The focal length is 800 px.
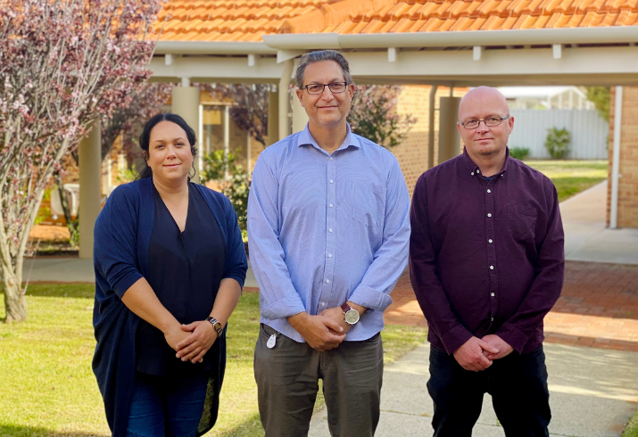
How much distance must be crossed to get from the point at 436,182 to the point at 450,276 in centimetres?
41

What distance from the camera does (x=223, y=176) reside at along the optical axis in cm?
1267

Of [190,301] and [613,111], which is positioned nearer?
[190,301]

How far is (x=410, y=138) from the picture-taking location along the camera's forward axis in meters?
16.3

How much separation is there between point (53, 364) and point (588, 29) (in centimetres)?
522

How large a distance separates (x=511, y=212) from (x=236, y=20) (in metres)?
7.19

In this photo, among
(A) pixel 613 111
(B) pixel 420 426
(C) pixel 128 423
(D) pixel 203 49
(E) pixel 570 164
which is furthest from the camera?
(E) pixel 570 164

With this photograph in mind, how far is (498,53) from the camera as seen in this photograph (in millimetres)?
7668

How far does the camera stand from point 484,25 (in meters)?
7.47

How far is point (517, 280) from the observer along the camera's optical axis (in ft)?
10.7

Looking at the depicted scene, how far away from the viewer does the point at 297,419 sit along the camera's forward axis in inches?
124

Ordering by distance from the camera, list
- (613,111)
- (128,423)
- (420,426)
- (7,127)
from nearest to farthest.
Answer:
(128,423) → (420,426) → (7,127) → (613,111)

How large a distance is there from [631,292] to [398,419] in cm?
518

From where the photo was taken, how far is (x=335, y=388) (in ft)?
10.2

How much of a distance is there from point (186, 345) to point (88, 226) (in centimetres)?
870

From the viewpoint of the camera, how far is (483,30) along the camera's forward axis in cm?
721

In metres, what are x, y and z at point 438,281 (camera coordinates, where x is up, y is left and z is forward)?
(-0.26, -0.50, 3.32)

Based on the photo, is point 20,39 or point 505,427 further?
point 20,39

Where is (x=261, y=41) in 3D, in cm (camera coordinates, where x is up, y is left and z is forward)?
(197, 63, 885)

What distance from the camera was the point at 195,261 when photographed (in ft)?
10.3

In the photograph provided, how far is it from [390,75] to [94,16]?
117 inches

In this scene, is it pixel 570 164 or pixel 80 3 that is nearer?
pixel 80 3

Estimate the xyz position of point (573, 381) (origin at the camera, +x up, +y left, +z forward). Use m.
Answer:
(-1.18, -1.84, 5.76)
